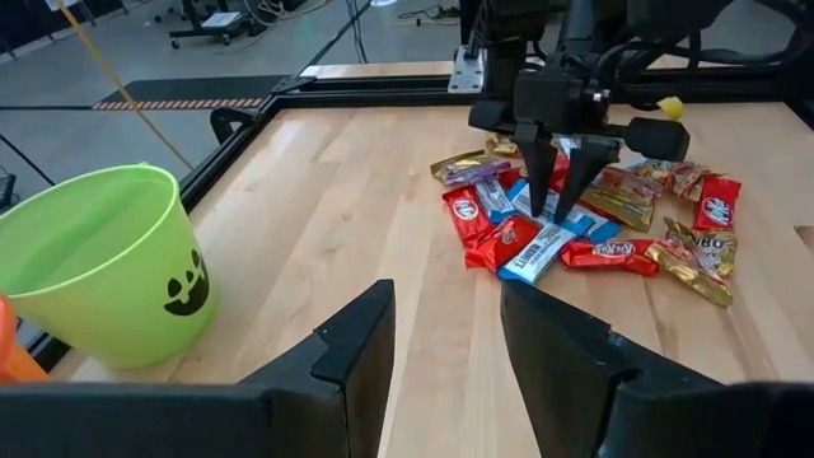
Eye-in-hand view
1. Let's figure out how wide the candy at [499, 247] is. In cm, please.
2.9cm
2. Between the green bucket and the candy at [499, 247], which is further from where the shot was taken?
the candy
